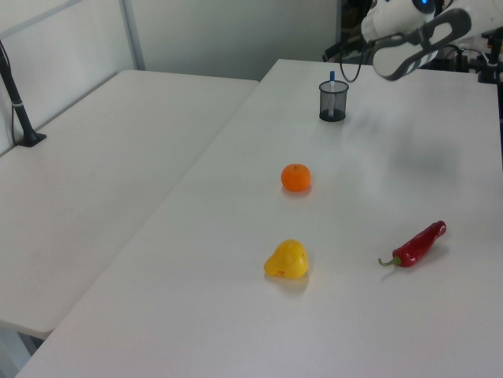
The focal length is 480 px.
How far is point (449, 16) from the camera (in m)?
0.990
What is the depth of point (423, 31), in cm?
104.1
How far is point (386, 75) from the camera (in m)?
1.146
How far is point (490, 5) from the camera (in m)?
0.948
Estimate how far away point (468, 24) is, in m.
0.979
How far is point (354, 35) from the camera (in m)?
1.288
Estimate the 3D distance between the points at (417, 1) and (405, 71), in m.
0.158
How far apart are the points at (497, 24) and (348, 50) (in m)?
0.435
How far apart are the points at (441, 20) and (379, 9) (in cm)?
23.9
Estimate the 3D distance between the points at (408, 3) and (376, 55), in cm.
13.3
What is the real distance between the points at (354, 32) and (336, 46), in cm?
5.6
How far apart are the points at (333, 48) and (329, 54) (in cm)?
2.7
